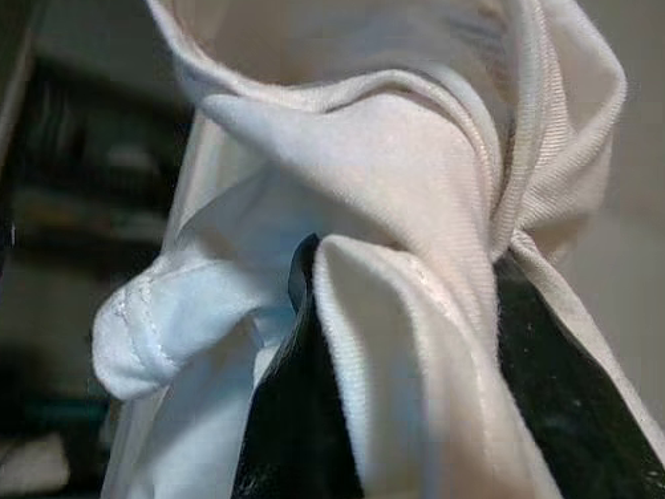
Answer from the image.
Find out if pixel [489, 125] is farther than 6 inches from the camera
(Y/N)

N.

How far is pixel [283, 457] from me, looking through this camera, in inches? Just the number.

2.4

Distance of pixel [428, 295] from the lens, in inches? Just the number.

2.3

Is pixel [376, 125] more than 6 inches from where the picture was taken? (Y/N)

N.

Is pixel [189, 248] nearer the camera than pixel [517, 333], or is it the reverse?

pixel [517, 333]

